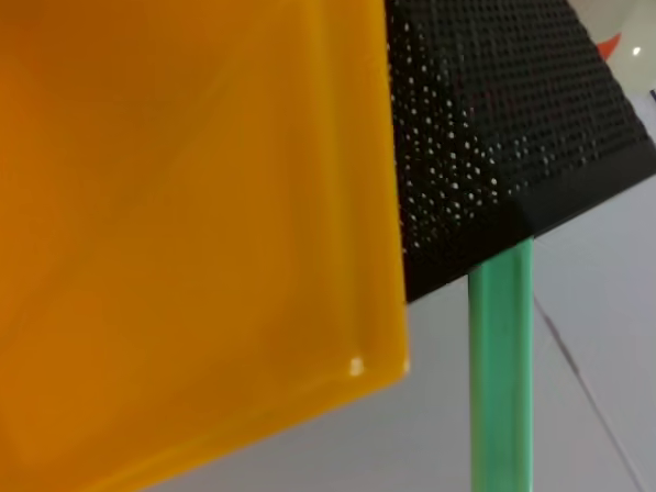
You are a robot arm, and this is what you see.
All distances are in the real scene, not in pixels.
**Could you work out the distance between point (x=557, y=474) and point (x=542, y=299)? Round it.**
Approx. 13 centimeters

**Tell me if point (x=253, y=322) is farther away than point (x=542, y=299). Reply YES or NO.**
NO

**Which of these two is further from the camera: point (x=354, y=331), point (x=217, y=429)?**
Point (x=217, y=429)

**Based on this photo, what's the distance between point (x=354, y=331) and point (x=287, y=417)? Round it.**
Approx. 3 centimeters

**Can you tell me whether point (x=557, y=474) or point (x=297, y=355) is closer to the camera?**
Point (x=297, y=355)

